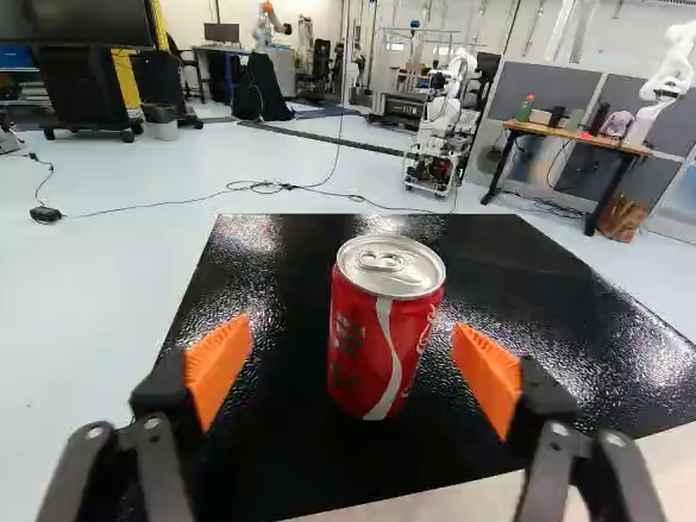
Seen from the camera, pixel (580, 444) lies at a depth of 102 mm.
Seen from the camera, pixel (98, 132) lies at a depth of 3585 mm.
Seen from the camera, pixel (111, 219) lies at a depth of 1890 mm.
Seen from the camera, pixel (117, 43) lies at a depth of 2614 mm.
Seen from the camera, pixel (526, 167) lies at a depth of 2976 mm.
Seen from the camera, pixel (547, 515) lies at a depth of 78 mm.
